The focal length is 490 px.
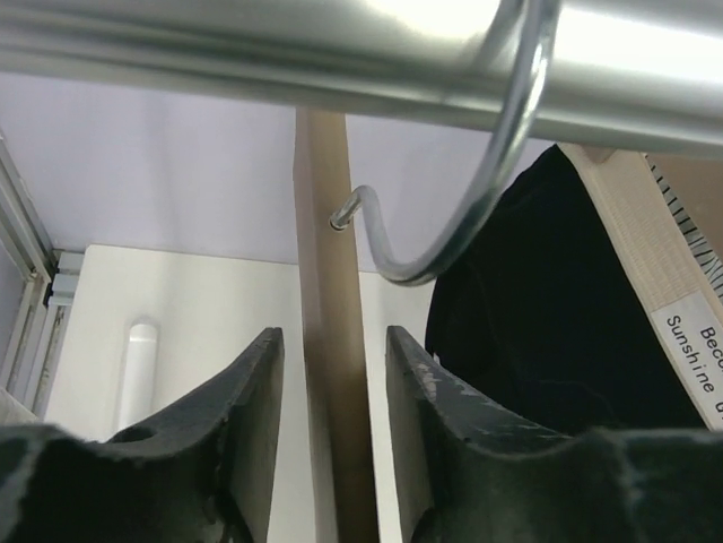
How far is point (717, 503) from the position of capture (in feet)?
0.107

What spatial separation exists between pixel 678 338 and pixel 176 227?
1.638 feet

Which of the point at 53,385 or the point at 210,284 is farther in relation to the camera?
the point at 210,284

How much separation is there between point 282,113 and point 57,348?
1.210 ft

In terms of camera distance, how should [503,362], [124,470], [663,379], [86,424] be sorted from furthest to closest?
[86,424]
[503,362]
[663,379]
[124,470]

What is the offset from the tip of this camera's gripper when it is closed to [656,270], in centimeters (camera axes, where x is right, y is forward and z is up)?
(13.3, 6.1, 1.9)

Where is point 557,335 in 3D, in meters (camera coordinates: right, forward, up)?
(0.105, 0.267, -0.034)

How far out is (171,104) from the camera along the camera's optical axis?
40.3 centimetres

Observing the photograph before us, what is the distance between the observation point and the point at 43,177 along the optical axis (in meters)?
0.467

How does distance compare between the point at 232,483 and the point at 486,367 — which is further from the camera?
the point at 486,367

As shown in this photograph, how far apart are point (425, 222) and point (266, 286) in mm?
215

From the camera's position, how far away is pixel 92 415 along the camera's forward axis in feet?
1.587

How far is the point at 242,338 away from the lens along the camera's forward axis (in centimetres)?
57.6

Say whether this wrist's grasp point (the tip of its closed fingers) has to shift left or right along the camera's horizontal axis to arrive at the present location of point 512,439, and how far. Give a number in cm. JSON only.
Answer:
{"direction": "right", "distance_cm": 2.9}

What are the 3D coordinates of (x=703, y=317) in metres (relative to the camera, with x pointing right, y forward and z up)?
(0.137, 0.200, -0.018)

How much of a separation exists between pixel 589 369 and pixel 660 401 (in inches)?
1.39

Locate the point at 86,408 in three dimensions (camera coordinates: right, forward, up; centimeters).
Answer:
(-28.3, 48.5, -14.1)

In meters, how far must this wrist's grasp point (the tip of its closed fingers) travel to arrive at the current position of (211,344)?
0.451

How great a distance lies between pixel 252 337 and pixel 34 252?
0.872 feet

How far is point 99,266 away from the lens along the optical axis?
22.18 inches

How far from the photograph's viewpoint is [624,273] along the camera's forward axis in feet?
0.752

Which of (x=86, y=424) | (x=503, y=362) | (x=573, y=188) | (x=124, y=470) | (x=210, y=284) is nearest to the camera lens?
(x=124, y=470)

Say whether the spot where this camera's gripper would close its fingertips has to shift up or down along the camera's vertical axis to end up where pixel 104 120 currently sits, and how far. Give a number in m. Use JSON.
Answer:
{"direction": "up", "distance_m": 0.150}

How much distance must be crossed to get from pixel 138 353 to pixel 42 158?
219mm

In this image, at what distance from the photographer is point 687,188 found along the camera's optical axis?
188 millimetres

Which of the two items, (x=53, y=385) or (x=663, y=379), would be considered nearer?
(x=663, y=379)

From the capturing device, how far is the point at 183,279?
1.930 ft
